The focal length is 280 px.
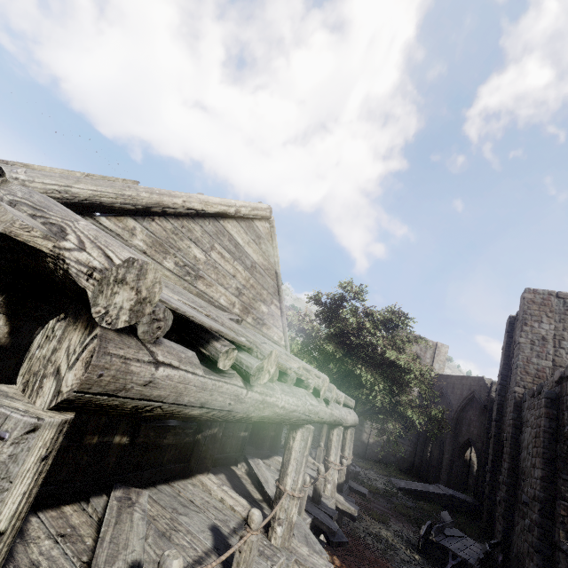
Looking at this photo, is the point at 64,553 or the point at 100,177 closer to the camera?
the point at 64,553

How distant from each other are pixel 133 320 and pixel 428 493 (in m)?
25.0

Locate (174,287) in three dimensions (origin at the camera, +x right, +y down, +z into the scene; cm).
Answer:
(-176, 6, 456)

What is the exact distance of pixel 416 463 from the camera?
27.5m

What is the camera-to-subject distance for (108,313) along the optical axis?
63.7 inches

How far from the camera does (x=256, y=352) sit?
3.46m

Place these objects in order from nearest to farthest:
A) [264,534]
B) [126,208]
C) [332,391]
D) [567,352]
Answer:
[126,208] < [264,534] < [332,391] < [567,352]

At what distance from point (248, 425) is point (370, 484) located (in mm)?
15853

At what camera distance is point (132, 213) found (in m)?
4.28

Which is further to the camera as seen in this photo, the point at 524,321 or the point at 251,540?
the point at 524,321

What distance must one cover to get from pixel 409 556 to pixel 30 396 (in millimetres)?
14398

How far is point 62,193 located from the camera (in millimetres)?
3357

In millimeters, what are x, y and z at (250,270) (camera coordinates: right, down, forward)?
(-836, -346, 7137)

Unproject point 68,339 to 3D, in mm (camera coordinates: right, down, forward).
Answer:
(-1252, 323, 1652)

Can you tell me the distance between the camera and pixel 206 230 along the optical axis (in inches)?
222

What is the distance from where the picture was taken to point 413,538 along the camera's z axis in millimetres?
12320

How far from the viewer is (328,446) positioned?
845cm

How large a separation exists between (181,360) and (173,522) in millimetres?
3372

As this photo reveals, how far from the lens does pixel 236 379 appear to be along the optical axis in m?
3.00

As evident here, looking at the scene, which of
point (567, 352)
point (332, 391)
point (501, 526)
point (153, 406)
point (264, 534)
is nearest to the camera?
point (153, 406)

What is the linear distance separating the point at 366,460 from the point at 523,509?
55.9 ft

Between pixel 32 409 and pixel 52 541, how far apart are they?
2785 mm

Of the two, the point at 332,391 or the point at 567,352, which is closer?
the point at 332,391
